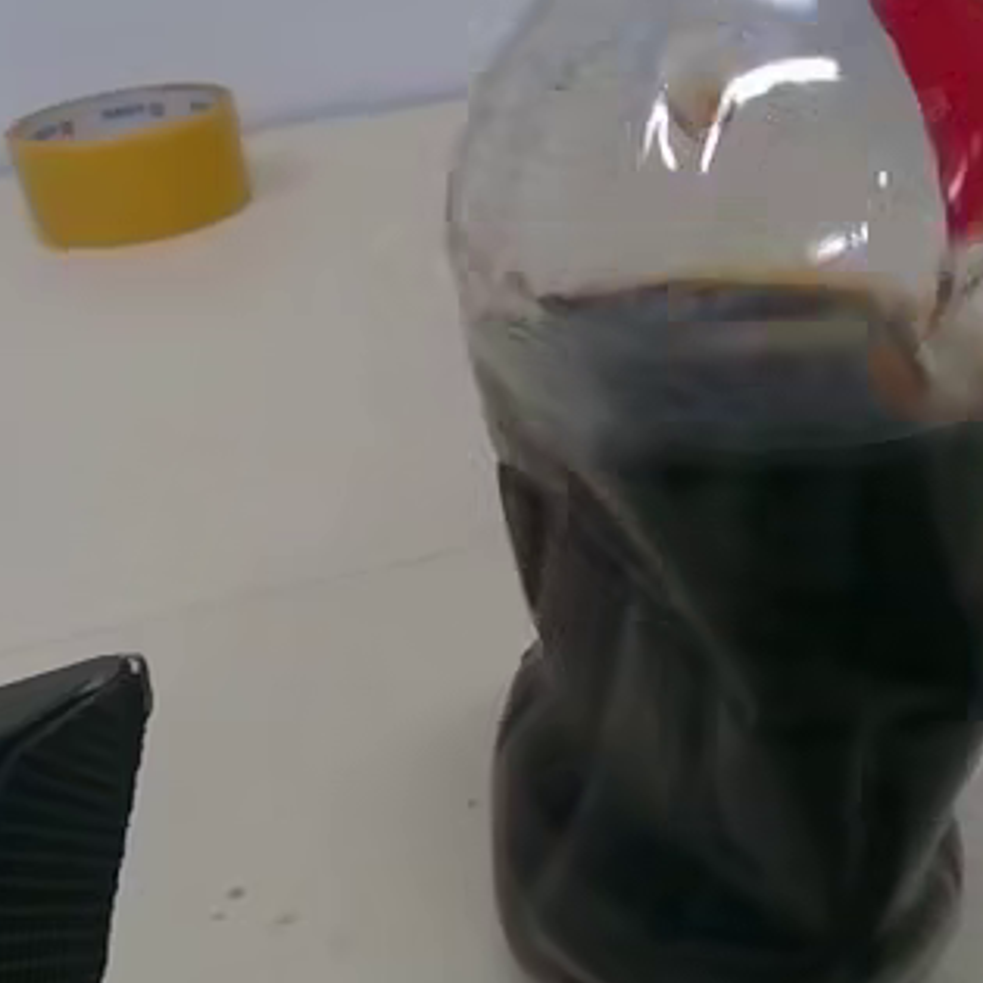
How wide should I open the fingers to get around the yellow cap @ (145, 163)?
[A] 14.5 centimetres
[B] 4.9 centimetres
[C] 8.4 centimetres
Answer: C
